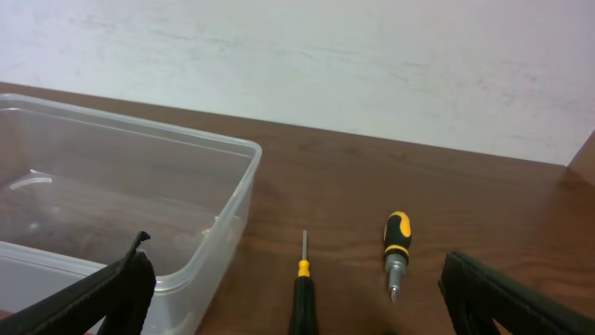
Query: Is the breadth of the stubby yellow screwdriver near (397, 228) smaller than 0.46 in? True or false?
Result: False.
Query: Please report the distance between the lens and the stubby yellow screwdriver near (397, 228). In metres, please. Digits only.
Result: 0.344
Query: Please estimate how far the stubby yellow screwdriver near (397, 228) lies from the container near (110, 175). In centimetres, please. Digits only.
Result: 34.0
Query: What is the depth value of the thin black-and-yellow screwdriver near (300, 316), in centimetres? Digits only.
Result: 25.5
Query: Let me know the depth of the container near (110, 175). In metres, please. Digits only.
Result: 0.353
